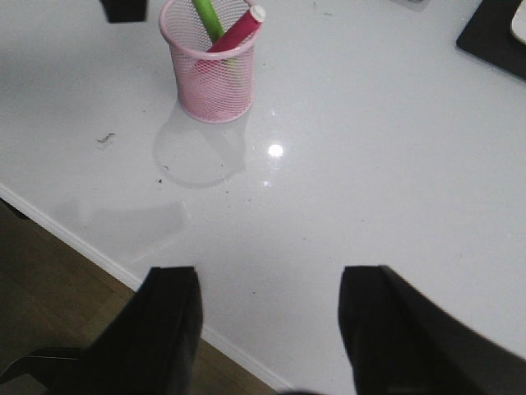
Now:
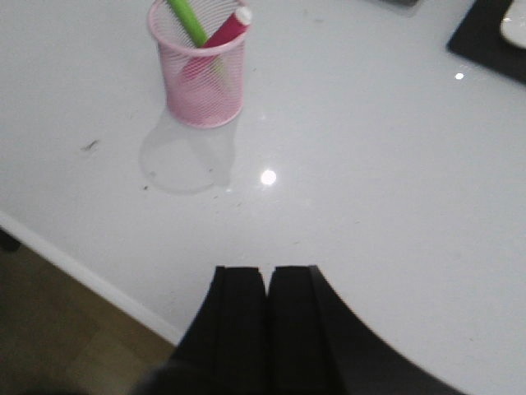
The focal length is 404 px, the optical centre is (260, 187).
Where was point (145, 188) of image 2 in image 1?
[160, 181]
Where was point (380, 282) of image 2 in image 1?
hidden
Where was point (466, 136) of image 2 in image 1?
[470, 136]
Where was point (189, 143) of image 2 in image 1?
[201, 137]
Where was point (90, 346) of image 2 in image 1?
[104, 307]
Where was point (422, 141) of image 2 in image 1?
[426, 141]
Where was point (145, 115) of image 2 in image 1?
[159, 108]
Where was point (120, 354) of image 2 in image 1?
hidden
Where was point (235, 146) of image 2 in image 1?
[245, 141]
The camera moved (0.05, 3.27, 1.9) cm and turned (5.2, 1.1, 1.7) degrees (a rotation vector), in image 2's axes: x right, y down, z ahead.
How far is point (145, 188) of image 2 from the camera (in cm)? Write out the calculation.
Match in image 1: (160, 181)
Lens distortion: small
With the camera's turn undone = (160, 181) rotated by (-5.2, -1.1, -1.7) degrees = (152, 221)
Shift in y = 221 - 188 = 33 px
Pixels from centre = 221 - 187 = 34 px
Depth = (focal length × move down - pixels from centre × move ahead) / shift = (404 × 3.27 - 34 × 1.9) / 33 = (1321.08 - 64.6) / 33 = 1256.48 / 33 = 38.1 cm
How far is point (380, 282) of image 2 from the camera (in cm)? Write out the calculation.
Match in image 1: hidden, so can't triangulate
Depth ≈ 34.2 cm
